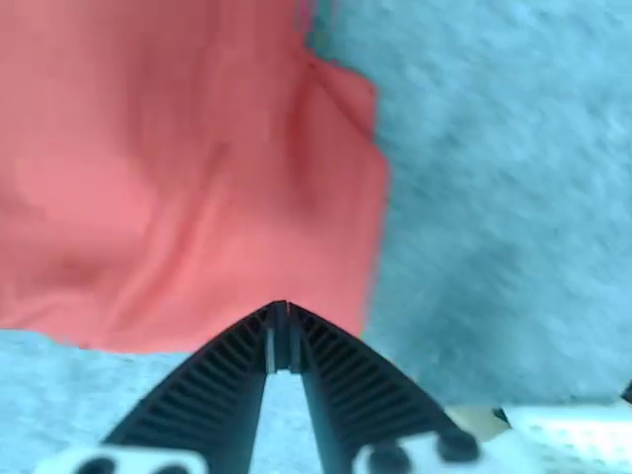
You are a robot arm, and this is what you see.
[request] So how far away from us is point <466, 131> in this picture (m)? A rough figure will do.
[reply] Roughly 0.16 meters
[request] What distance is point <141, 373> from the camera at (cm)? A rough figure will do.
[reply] Roughly 20 centimeters
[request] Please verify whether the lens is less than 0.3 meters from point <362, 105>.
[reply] Yes
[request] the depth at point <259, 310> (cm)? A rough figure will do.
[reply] Roughly 12 centimeters
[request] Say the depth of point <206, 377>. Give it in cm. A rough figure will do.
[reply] Roughly 10 centimeters
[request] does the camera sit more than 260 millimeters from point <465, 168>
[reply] No
